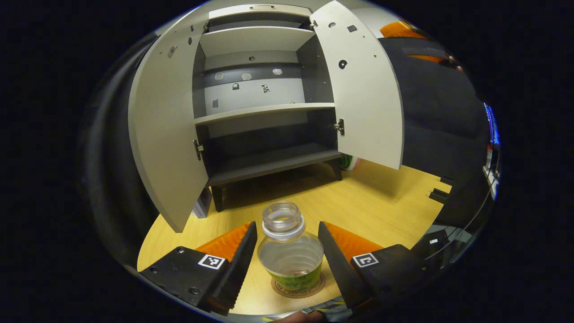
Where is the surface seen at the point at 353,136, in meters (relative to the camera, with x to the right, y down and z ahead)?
(0.206, -0.095, 0.398)

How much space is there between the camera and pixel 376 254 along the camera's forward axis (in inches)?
2.40

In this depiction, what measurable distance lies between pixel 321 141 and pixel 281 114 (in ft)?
0.740

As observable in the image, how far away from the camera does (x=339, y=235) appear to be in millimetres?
106

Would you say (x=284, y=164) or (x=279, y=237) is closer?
(x=279, y=237)

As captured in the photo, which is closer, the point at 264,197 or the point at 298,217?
the point at 298,217

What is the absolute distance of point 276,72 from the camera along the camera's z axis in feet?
1.862

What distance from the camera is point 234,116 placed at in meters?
0.364

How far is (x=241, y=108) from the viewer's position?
1.881 ft

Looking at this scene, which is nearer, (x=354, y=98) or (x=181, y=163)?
(x=181, y=163)

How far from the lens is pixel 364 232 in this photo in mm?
279

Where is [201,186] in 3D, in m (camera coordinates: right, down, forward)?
(-0.219, 0.066, 0.319)

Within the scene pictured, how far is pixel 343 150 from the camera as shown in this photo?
460 millimetres

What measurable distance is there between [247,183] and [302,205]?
0.288 meters

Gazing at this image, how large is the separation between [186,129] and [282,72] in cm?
56.3

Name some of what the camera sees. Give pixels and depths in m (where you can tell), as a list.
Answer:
- coaster (297, 295)
- bottle (290, 255): 0.103 m

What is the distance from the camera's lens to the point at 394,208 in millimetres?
324

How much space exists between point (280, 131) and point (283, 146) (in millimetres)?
80
